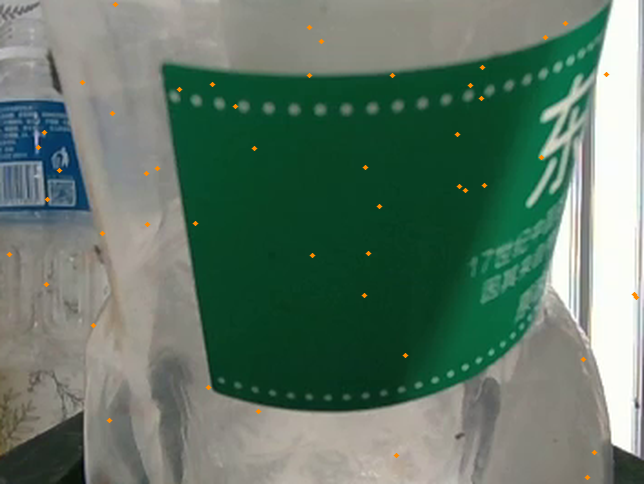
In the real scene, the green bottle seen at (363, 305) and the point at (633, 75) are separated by 0.314 meters, point to point.
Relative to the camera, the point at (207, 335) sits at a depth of 0.074 meters.
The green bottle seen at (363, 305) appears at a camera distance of 0.069 meters.
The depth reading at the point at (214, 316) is 0.072 meters.
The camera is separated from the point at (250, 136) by 0.060 meters.
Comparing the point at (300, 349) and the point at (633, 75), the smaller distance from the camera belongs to the point at (300, 349).
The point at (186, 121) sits 0.062 meters from the camera.
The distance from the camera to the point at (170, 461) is 0.080 meters.
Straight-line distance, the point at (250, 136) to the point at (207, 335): 0.024 meters.
